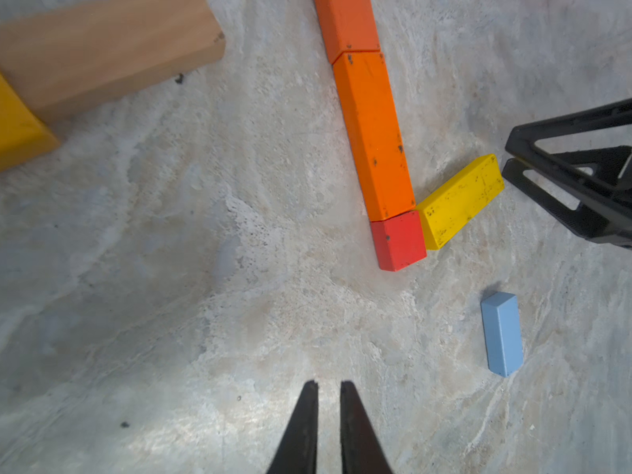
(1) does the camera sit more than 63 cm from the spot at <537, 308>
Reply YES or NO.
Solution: NO
